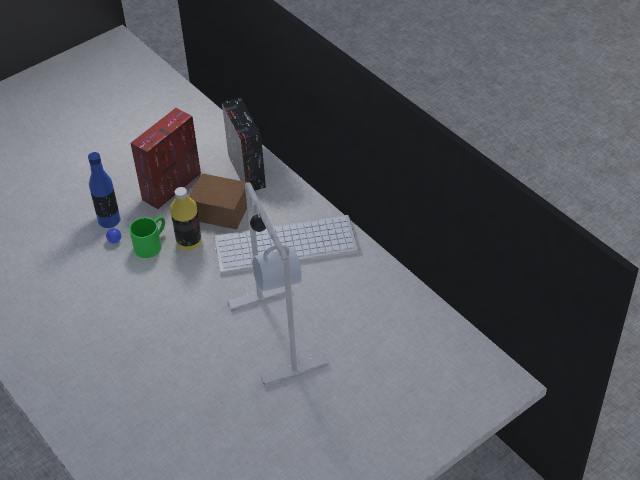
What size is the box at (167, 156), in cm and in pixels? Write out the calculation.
Physical span ≈ 19.4 cm
Endpoints: (138, 180), (195, 136)
Span in the image = √((195 - 138)² + (180 - 136)²) = 72 px
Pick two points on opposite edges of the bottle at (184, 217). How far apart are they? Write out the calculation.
Physical span ≈ 6.5 cm
Endpoints: (172, 220), (197, 216)
Span in the image = √((197 - 172)² + (220 - 216)²) = 25 px
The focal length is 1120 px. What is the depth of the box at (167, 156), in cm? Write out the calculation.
Depth = focal length · physical span / span in the image = 1120 · 19.4 / 72 = 301.8 cm
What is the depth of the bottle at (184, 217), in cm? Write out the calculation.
Depth = focal length · physical span / span in the image = 1120 · 6.5 / 25 = 291.2 cm
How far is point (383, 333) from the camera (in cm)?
270.5
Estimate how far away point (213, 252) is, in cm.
290.1
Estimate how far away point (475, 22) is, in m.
4.79
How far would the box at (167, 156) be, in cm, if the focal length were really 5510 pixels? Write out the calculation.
Depth = focal length · physical span / span in the image = 5510 · 19.4 / 72 = 1484.6 cm
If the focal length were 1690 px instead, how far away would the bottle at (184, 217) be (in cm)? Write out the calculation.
Depth = focal length · physical span / span in the image = 1690 · 6.5 / 25 = 439.4 cm
